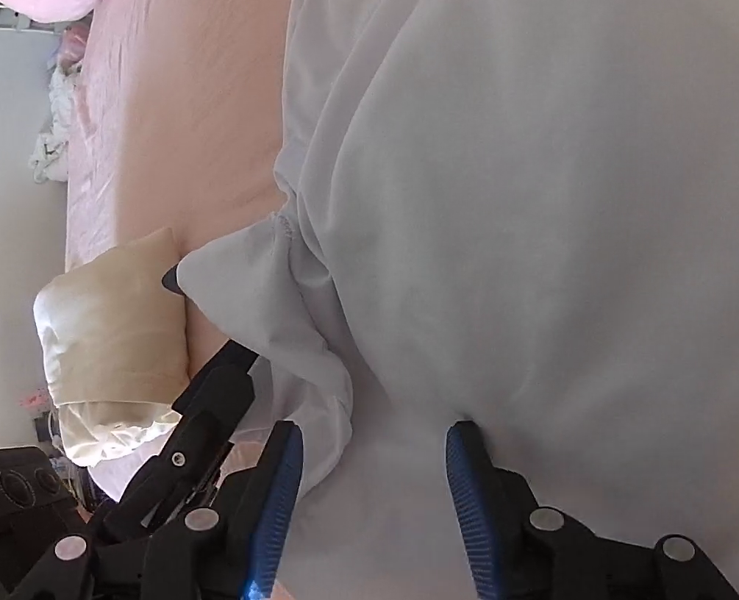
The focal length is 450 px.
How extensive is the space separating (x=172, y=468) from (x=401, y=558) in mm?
85

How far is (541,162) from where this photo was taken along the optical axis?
9.3 cm

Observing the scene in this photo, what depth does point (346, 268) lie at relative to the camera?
0.445 ft

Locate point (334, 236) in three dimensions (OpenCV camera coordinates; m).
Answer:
(-0.010, -0.019, 0.133)

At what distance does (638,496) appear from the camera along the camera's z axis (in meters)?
0.09

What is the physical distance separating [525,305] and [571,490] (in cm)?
5.0

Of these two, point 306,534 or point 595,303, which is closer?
point 595,303

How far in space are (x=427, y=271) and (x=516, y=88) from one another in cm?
5.2

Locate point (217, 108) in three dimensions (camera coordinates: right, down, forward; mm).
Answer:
(-101, -127, 270)

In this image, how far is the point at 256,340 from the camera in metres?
0.15

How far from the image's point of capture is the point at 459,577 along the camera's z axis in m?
0.12

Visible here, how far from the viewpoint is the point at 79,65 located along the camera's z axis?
1493 millimetres

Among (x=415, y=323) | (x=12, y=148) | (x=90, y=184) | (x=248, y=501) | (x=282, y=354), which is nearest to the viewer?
(x=248, y=501)

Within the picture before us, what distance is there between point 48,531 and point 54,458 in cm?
155.5

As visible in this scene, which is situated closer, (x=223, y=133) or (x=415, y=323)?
(x=415, y=323)

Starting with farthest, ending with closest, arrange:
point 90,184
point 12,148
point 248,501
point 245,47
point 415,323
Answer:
point 12,148 → point 90,184 → point 245,47 → point 415,323 → point 248,501

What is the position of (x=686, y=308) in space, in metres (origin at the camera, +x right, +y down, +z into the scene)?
(0.066, 0.001, 0.078)

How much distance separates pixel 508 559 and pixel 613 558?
0.071 ft

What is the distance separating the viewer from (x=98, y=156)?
0.56 m

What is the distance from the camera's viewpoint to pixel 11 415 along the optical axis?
4.427ft

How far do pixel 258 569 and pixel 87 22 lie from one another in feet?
7.88

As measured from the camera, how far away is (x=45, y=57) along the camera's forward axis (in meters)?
1.59

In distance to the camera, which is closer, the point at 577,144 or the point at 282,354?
the point at 577,144
